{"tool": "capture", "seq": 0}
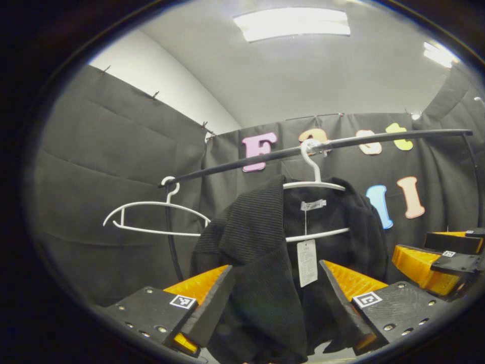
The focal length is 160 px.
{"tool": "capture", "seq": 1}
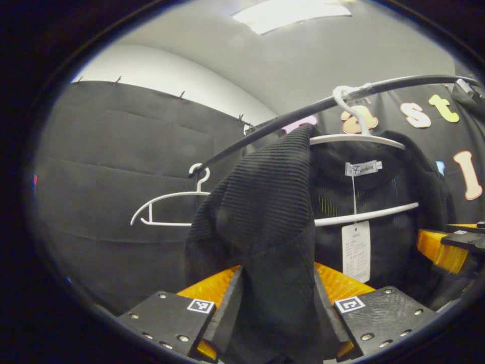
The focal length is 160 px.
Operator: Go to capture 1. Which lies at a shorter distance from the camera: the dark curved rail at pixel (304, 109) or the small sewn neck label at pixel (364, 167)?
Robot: The small sewn neck label is nearer the lens.
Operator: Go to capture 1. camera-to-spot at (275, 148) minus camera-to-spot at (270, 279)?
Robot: 1.5 inches farther.
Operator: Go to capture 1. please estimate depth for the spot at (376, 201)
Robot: 5.3 inches from the camera.
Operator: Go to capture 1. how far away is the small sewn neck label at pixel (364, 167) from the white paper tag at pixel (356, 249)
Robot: About 4.3 inches.
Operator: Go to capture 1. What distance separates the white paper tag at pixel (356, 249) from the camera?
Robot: The white paper tag at pixel (356, 249) sits about 5.0 inches away.
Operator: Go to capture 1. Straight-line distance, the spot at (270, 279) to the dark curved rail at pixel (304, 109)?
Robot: Just about 10.0 inches.
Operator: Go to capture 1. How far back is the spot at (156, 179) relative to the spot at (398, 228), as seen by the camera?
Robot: Roughly 27.5 inches.
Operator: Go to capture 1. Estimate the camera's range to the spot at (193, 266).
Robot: Its depth is about 4.9 inches.
